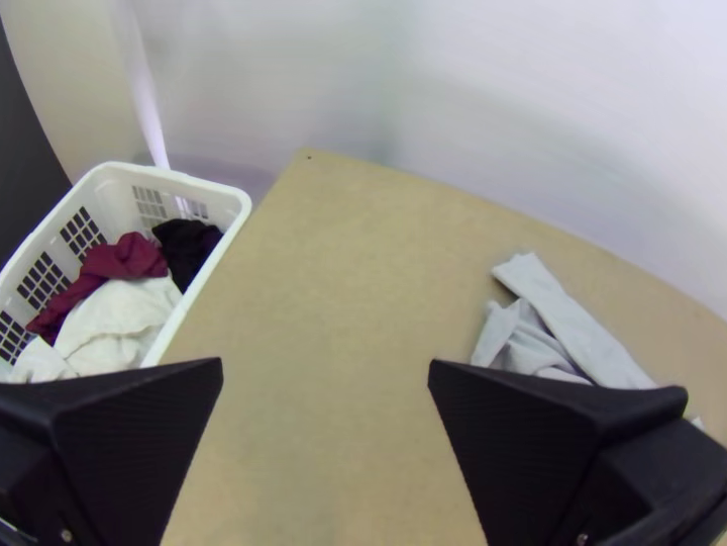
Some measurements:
Question: Report the depth value at the white basket seen at (240, 205).
Answer: 514 millimetres

Question: Report the depth value at the shirt seen at (576, 329).
Answer: 404 millimetres

Question: Report the depth value at the surface at (465, 428).
Answer: 86 millimetres

Question: Report the depth value at the surface at (448, 181).
Answer: 651 millimetres

Question: Report the depth value at the surface at (440, 121).
Answer: 559 millimetres

Question: Report the depth value at the surface at (296, 175).
Answer: 548 millimetres

